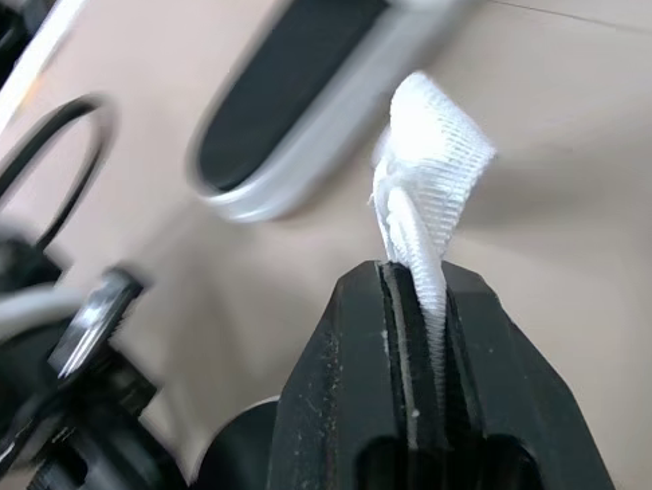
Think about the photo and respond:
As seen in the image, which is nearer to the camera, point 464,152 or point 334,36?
point 464,152

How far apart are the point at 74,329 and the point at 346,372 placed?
6.14 inches

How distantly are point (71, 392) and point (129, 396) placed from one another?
0.02 m

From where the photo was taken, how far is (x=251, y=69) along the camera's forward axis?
9.58 inches

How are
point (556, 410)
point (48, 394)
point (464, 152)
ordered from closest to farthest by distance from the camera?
1. point (556, 410)
2. point (464, 152)
3. point (48, 394)

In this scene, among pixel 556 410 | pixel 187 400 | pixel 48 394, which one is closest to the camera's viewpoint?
pixel 556 410

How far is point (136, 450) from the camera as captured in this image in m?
0.19

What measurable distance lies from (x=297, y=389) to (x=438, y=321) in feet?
0.07

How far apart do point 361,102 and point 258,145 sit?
47 millimetres

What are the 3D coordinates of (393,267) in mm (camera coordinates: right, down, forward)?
(10, 3, 79)

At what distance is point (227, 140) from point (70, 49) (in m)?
0.44

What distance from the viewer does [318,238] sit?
0.730 feet

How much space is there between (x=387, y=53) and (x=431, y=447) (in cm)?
18.7

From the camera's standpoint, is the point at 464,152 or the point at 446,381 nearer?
the point at 446,381

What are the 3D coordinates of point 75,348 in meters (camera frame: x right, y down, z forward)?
(-0.086, 0.035, 0.187)

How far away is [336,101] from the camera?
0.699ft

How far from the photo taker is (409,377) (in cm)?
6.3

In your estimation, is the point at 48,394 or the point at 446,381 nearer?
the point at 446,381

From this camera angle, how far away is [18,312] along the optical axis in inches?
8.02

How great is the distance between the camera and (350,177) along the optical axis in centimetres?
22.4

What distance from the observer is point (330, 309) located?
0.07 metres

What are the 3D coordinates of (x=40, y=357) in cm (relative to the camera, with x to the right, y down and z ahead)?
(-9.9, 3.9, 19.1)

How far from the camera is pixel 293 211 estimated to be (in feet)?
0.78
